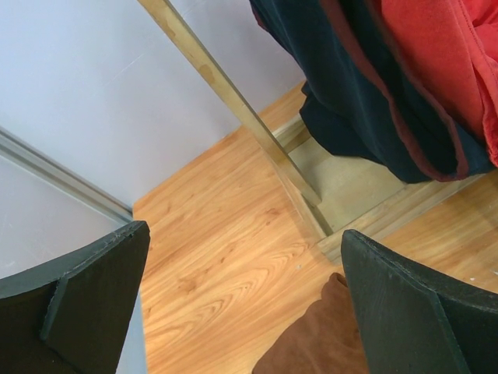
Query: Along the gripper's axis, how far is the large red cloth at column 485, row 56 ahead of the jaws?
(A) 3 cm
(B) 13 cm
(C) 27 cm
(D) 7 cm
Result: (B) 13 cm
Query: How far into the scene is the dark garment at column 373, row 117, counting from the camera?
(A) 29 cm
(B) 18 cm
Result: (A) 29 cm
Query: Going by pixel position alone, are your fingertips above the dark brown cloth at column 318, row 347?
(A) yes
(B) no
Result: (A) yes
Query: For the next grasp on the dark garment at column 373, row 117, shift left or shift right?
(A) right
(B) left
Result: (A) right
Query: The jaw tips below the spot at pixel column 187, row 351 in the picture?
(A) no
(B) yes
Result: (A) no
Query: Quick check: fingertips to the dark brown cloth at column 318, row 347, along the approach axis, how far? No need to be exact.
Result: 2 cm
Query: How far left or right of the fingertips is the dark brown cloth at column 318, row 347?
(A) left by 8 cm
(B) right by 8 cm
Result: (B) right by 8 cm
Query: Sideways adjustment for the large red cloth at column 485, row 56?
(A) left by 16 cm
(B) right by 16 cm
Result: (B) right by 16 cm
